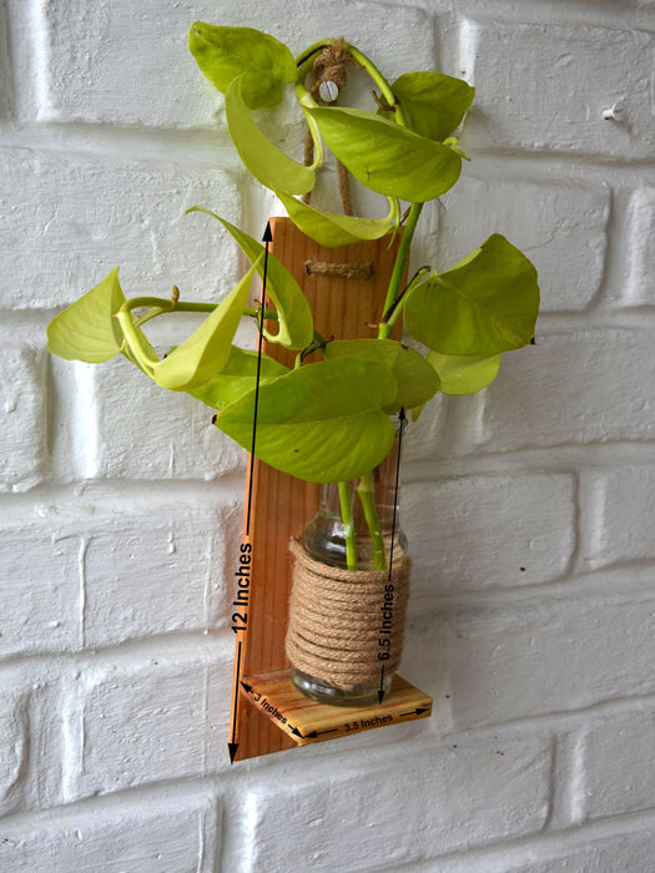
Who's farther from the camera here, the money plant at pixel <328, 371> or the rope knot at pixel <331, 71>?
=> the rope knot
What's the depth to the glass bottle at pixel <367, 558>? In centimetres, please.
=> approx. 75.1 cm
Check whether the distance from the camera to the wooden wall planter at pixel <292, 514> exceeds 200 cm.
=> no
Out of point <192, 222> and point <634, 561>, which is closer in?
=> point <192, 222>
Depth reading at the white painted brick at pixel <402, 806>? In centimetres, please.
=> approx. 86.9 cm
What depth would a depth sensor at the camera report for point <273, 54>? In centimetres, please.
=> approx. 73.4 cm
